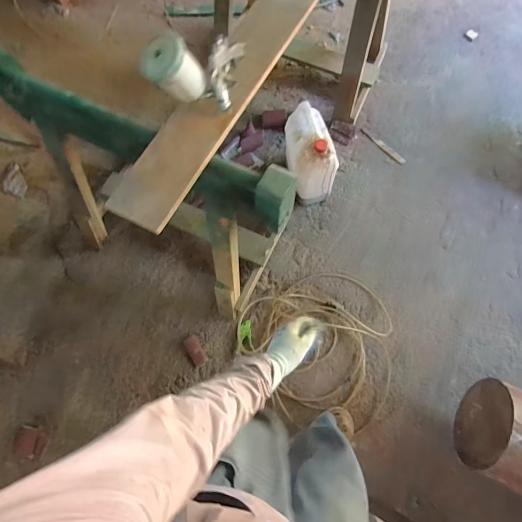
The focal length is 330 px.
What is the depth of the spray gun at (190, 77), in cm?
67.4
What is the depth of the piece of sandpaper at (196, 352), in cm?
131.0
